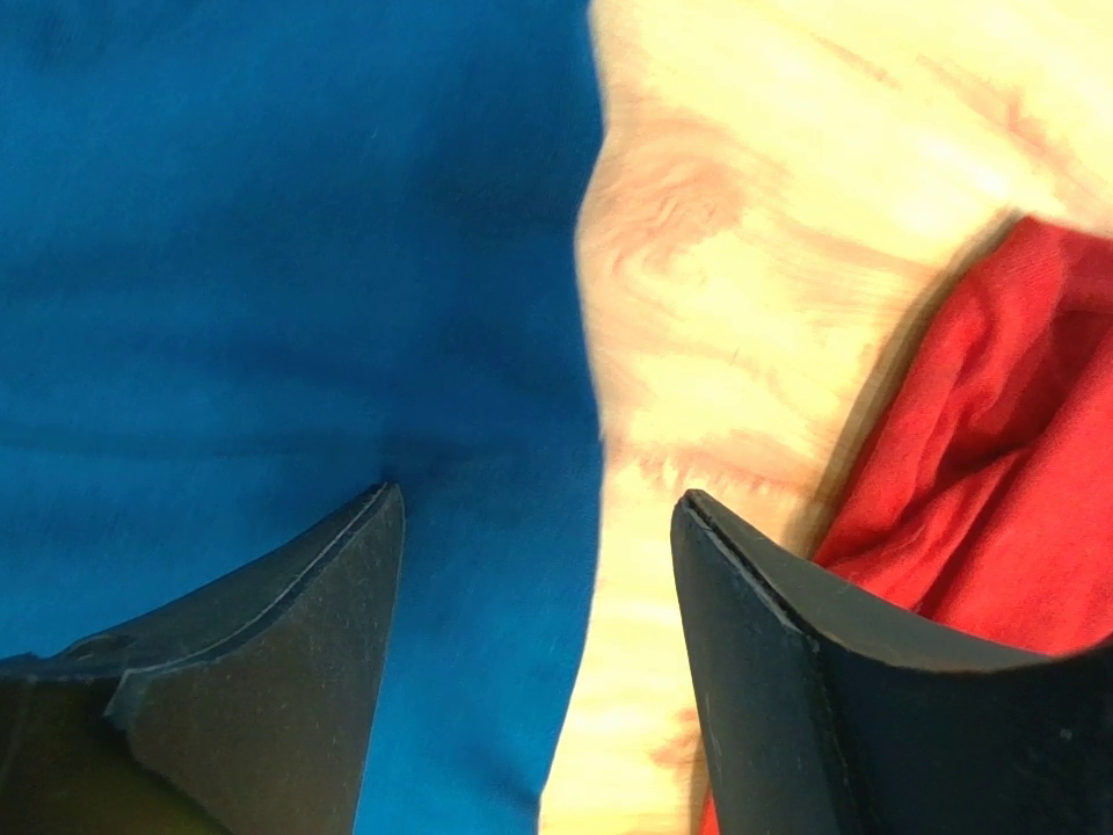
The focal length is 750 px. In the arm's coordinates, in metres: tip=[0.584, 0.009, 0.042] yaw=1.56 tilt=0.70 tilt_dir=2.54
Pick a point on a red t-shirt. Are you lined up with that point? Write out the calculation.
Red t-shirt: at (1095, 452)
Where the gripper would land if lowered vertically: (507, 476)
Error right in the picture ≈ 0.156 m
Error up in the picture ≈ -0.009 m, after correcting for the viewing angle (in raw pixels, the point is above the landing spot)
Picture right, in the arm's axes = (cos(yaw), sin(yaw)) = (cos(1.56), sin(1.56)) = (0.011, 1.000)
Picture up, in the arm's axes = (-sin(yaw), cos(yaw)) = (-1.000, 0.011)
Move = error right × picture right + error up × picture up = 0.156 × (0.011, 1.000) + (-0.009) × (-1.000, 0.011) = (0.011, 0.156) m
Goal = tip + move = (0.584, 0.009) + (0.011, 0.156) = (0.595, 0.165) m
Distance to move = √(0.011² + 0.156²) = 0.156 m
Lined up (within 0.02 m)? 0.156 ≥ 0.02, so no
